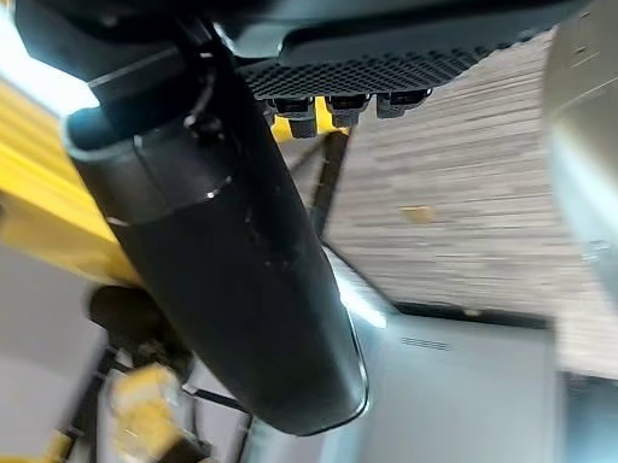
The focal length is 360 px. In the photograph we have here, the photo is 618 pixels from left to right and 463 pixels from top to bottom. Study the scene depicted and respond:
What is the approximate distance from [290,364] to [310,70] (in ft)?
0.20

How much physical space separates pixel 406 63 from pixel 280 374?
0.07 meters

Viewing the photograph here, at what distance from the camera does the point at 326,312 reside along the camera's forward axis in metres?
0.08

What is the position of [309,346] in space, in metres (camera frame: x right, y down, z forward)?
(0.000, 0.024, 0.078)

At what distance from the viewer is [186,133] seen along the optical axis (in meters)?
0.05

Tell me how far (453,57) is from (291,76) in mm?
29

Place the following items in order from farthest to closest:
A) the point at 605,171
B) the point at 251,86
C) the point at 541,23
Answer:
the point at 605,171 > the point at 251,86 > the point at 541,23

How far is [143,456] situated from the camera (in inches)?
13.50

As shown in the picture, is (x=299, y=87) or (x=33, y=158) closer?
(x=299, y=87)

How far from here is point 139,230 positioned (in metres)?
0.06

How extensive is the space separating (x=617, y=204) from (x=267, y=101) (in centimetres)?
22.1

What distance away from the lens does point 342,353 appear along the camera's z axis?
85 millimetres

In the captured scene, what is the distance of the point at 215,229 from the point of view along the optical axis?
6.1 centimetres

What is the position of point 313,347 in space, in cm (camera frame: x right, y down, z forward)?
(0.1, 2.5, 7.8)

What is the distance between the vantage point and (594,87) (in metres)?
0.26

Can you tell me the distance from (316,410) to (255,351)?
2.6cm

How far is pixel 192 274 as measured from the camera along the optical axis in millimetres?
65

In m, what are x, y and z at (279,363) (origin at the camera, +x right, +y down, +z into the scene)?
(-0.006, 0.028, 0.077)

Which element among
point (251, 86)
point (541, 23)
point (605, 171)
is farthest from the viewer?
point (605, 171)

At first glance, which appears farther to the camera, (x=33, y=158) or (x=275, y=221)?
(x=33, y=158)

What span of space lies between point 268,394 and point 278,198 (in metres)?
0.04

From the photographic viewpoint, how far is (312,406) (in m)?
0.09
